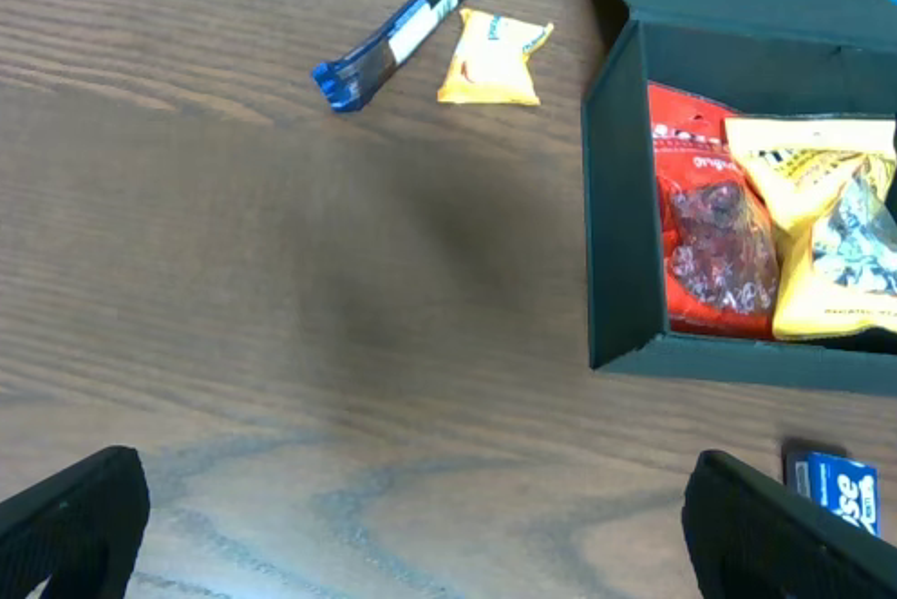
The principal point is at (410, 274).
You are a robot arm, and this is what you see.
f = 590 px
Find the displacement vector from the gripper fingertips to the dark blue snack packet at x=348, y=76, in inches, with components along the camera axes, x right, y down, z forward. -> (-1.5, -6.0, 10.1)
